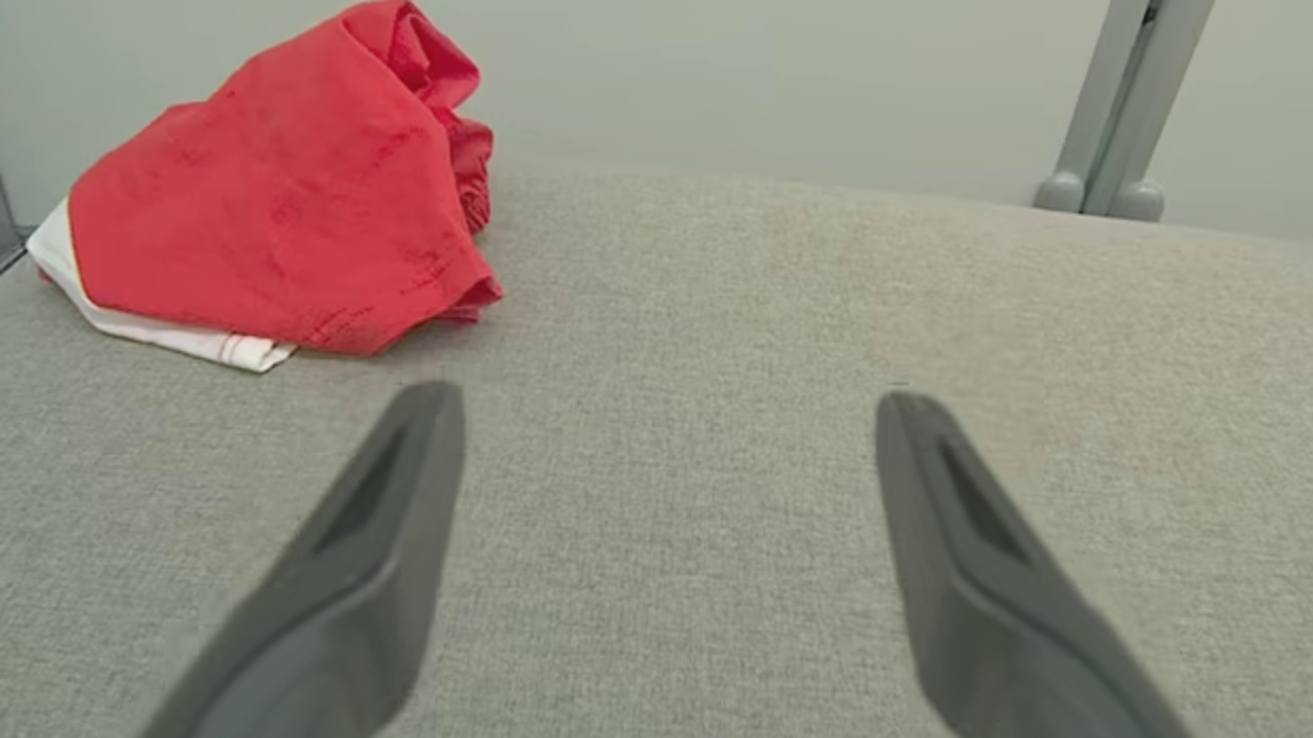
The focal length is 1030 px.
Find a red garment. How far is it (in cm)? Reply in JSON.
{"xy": [275, 218], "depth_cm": 37.9}
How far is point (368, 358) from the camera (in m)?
0.37
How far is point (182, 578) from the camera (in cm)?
29.0
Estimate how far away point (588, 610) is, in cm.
28.8
